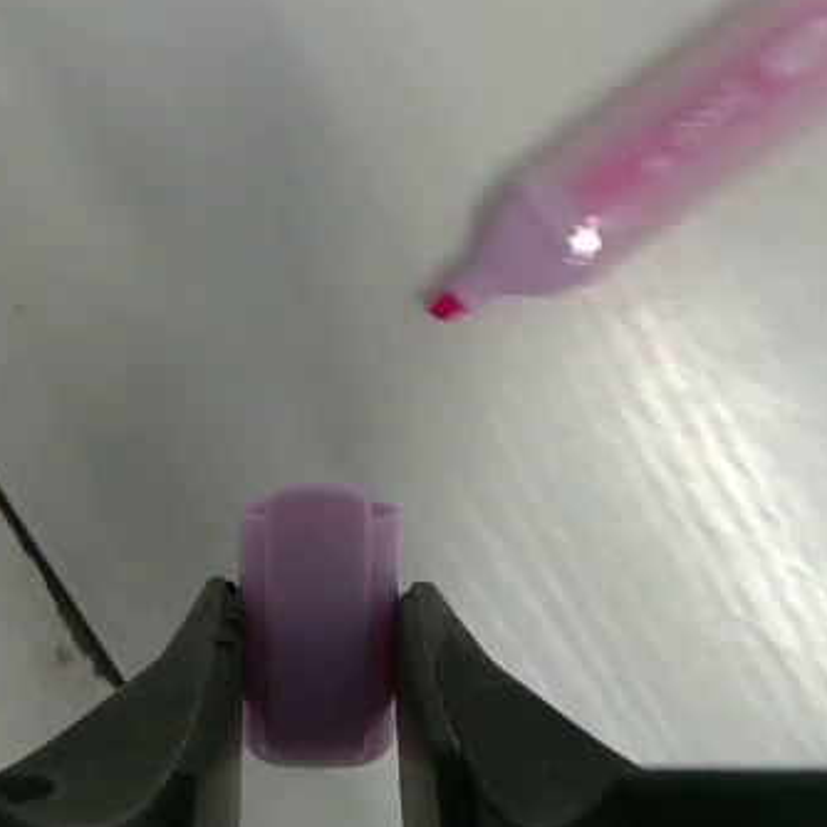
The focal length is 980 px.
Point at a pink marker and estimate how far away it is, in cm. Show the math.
Pixel: (709, 110)
Opposite edges: (642, 70), (726, 183)
Span in pixels = sqrt((726 - 642)^2 + (183 - 70)^2) = 141 px
Physical span ≈ 2.6 cm
Depth = focal length * physical span / span in pixels = 980 * 2.6 / 141 = 18.1 cm
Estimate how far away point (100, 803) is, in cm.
6.8
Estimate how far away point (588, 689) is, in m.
0.196
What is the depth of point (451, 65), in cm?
17.9
